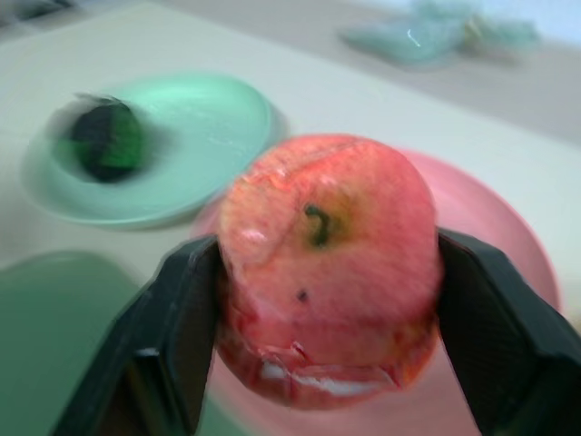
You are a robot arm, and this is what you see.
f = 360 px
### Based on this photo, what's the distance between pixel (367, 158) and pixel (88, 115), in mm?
236 millimetres

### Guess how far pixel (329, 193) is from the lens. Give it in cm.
8.6 centimetres

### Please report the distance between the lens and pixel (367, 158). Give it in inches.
3.6 inches

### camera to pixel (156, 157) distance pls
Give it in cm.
30.3 centimetres

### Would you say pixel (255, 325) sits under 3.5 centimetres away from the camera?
No

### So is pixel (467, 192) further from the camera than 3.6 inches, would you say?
Yes

